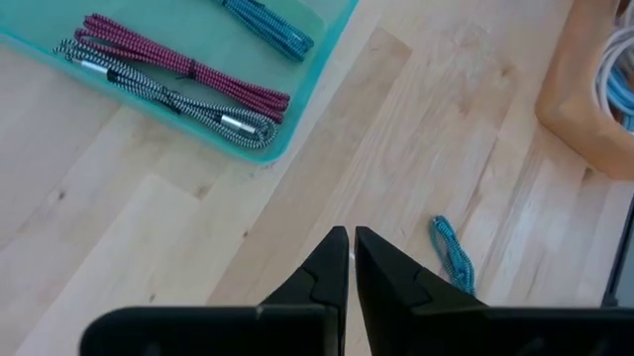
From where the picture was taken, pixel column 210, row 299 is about 0.261 m away.
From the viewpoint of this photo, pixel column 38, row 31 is 0.242 m away.
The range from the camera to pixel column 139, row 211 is 0.251 m.
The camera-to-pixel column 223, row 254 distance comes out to 0.268 m.
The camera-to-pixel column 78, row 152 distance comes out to 0.242 m.
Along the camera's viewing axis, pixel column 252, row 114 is 0.271 m out.
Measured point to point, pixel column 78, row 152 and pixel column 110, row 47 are 0.084 m apart.
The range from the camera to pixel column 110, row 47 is 0.242 m.
